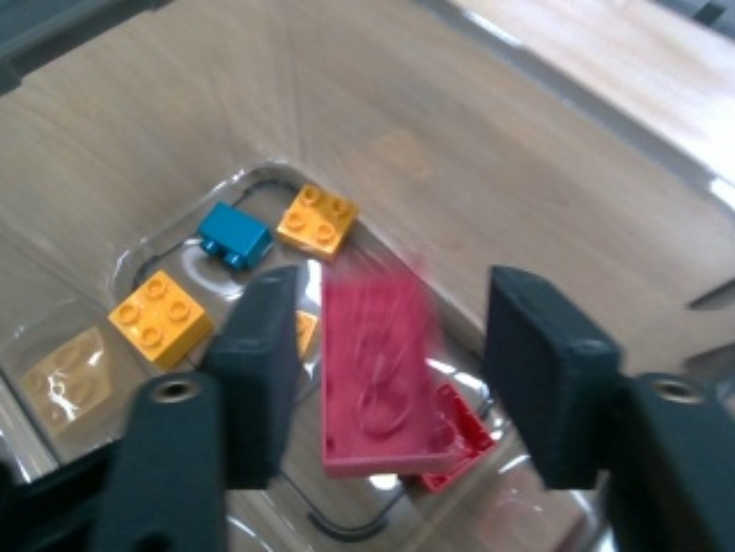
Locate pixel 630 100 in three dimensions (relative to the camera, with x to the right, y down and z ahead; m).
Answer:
(0.163, -0.109, 0.313)

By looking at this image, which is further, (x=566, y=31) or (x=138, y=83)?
(x=566, y=31)

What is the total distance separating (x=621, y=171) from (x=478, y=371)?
12.1 centimetres

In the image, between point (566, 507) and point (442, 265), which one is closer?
point (566, 507)

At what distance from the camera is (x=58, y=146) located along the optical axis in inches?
8.06

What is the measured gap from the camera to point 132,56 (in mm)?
201

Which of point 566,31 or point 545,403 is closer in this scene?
point 545,403

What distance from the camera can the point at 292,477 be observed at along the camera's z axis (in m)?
0.213

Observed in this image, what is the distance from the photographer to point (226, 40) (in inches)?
8.67

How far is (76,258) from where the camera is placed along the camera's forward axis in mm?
257

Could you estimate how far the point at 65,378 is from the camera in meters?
0.230

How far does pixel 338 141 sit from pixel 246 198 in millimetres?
61

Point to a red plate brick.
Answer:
(380, 369)

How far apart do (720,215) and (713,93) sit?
0.250 m

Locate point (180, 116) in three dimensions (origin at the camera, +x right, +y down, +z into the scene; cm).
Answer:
(-9.0, -7.7, 23.7)

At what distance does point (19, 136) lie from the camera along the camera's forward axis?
18.9 cm

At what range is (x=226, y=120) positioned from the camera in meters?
0.256

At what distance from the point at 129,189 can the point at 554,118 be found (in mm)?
201
